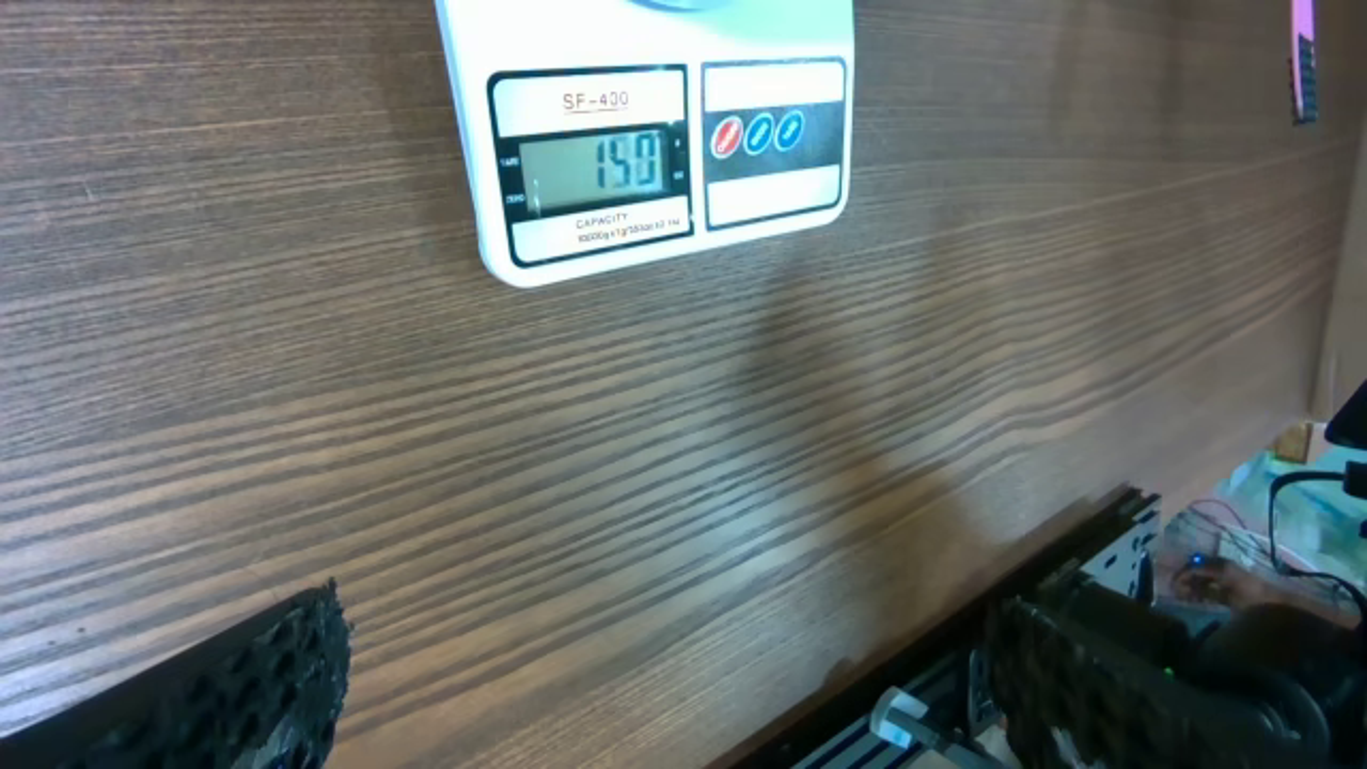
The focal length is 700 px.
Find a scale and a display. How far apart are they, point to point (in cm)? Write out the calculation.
Scale: at (656, 114), depth ≈ 22.0 cm
Display: at (605, 167), depth ≈ 21.5 cm
Gap in the image plane ≈ 2.4 cm
Depth gap = 22.0 - 21.5 = 0.5 cm
Total distance = sqrt(gap in the image plane^2 + depth gap^2) = sqrt(2.4^2 + 0.5^2) = 2.5 cm
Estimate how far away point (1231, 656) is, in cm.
33.6
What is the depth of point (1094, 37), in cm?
38.2
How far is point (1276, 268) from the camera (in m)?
0.603
